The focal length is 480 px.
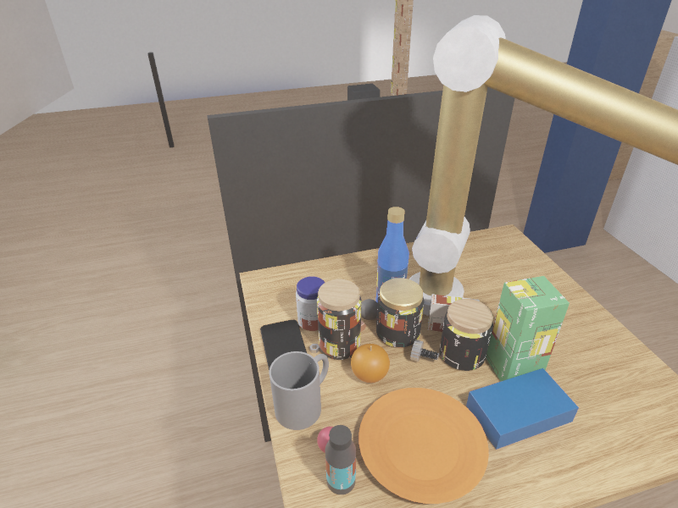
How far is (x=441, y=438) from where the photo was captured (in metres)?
0.749

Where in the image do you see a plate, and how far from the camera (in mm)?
(424, 445), 740 mm

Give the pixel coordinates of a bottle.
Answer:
(341, 461)

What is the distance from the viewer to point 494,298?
1.022 metres

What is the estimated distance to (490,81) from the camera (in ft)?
2.364

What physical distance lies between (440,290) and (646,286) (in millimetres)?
1900

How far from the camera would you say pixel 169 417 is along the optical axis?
5.815 ft

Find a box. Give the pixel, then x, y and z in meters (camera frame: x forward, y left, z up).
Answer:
(520, 407), at (0.754, -0.286, -0.242)

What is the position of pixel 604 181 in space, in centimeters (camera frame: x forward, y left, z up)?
(240.0, -133.2, 36.3)

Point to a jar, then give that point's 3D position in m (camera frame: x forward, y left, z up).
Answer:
(339,318), at (0.820, -0.001, -0.111)

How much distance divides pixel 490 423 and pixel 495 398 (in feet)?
0.154

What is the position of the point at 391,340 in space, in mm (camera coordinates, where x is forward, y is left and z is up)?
(897, -99, -163)

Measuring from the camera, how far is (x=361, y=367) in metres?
0.811

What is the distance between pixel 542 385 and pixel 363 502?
0.349 m

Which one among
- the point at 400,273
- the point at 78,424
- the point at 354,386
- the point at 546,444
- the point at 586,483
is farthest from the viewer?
the point at 78,424

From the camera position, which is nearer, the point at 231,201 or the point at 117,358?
the point at 231,201

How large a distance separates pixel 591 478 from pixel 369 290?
1.717ft

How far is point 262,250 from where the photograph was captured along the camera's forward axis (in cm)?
122.5

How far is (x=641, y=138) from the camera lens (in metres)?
0.705

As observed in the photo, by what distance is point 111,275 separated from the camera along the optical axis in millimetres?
2469

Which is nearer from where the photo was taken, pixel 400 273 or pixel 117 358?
pixel 400 273
